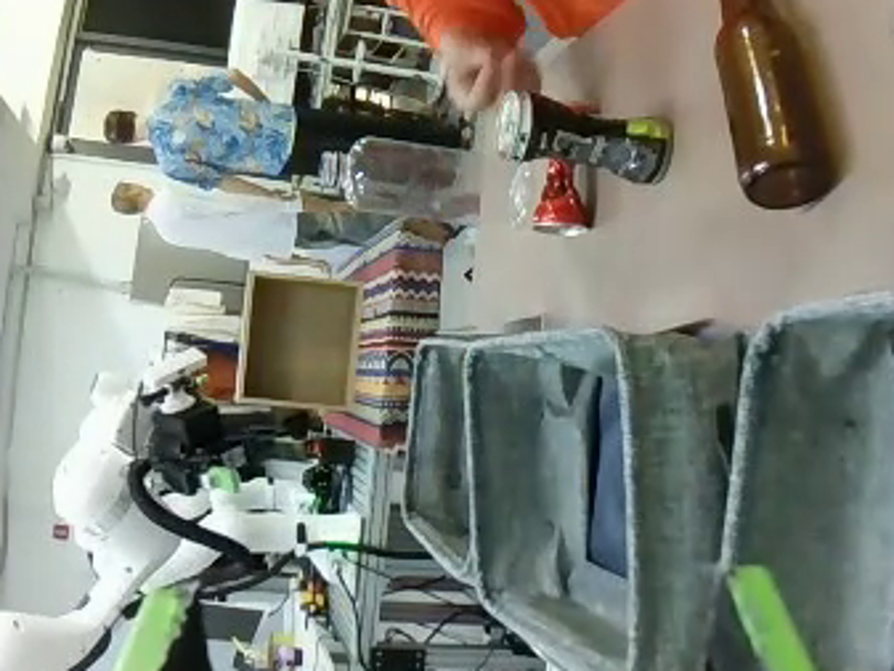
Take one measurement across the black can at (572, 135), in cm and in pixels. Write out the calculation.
Physical span ≈ 13.4 cm
Edge pixels: (500, 123), (670, 153)
Span in the image = √((670 − 500)² + (153 − 123)²) = 173 px
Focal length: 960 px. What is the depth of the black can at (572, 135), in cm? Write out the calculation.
Distance from the camera = focal length × physical span ÷ span in the image = 960 × 13.4 ÷ 173 = 74.4 cm
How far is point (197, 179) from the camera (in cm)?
430.8
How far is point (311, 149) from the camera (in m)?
4.307
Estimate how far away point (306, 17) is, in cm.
506.1
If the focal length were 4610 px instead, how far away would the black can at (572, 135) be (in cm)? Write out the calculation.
Distance from the camera = focal length × physical span ÷ span in the image = 4610 × 13.4 ÷ 173 = 357.1 cm
